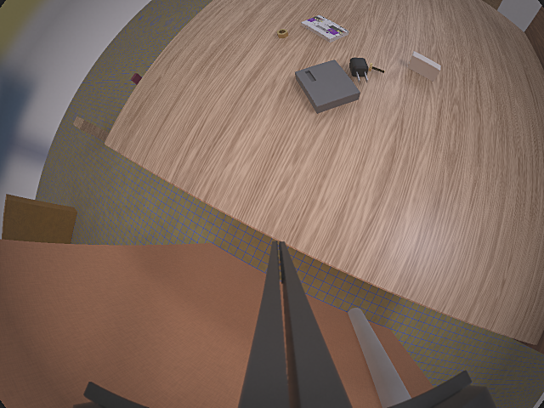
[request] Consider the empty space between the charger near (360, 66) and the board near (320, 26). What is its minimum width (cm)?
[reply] 7.3
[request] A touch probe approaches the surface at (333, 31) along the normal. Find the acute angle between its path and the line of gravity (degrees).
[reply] 0
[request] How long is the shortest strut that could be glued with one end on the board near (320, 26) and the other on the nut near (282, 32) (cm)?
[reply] 3.8
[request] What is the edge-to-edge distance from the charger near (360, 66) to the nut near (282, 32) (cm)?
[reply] 14.1
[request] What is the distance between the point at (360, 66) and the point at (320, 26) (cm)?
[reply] 14.8
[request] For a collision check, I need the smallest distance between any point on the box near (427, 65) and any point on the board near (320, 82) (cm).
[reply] 12.7
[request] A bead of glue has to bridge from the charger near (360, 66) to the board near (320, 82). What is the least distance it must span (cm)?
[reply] 1.2
